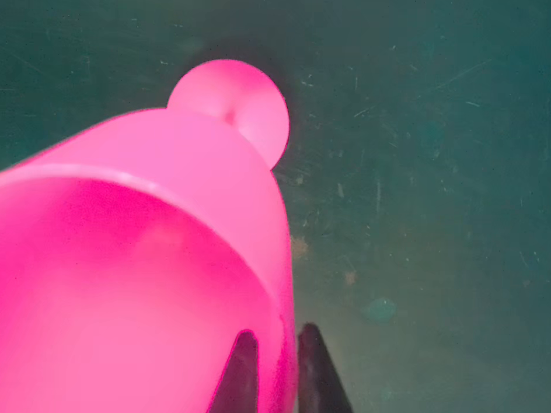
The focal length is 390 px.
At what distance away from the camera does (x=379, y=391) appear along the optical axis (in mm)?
289

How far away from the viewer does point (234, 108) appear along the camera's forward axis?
228mm

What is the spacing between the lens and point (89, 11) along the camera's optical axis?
0.733ft

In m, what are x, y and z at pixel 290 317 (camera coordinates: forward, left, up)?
(0.096, -0.003, -0.023)

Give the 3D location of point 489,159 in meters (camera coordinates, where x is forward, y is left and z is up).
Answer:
(0.251, -0.136, 0.029)

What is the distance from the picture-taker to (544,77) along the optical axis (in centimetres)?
23.8

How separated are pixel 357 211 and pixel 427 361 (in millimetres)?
106

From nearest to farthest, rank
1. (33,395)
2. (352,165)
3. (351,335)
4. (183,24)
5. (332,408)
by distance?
(332,408) → (33,395) → (183,24) → (352,165) → (351,335)

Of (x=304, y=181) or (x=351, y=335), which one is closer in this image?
(x=304, y=181)

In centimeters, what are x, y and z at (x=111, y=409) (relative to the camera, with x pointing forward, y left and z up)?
(12.3, 4.6, -5.2)

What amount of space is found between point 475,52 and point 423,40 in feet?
0.109

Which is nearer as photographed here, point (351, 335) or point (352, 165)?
point (352, 165)

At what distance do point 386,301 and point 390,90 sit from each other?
0.129 m

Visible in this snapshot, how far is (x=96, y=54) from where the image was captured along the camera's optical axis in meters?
0.230

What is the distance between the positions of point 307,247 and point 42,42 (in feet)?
0.673

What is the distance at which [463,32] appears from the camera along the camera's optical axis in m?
0.230

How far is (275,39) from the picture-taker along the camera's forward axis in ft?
0.754

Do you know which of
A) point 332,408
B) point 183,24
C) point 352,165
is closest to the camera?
point 332,408

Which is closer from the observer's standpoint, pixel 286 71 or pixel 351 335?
pixel 286 71

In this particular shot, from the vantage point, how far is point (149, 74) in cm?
23.4

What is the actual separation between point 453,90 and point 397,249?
101 mm

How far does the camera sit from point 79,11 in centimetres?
22.3

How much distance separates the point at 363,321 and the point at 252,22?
0.194 m
